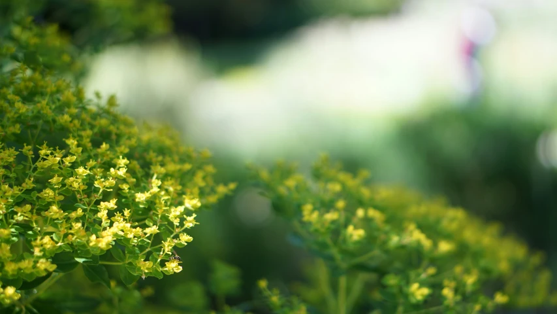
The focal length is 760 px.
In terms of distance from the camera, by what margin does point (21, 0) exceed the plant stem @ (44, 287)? 7.4 inches
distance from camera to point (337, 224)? 34.1 inches
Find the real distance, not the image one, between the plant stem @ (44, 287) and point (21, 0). 15.9 inches
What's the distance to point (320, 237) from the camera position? 33.4 inches
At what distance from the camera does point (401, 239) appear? 34.5 inches
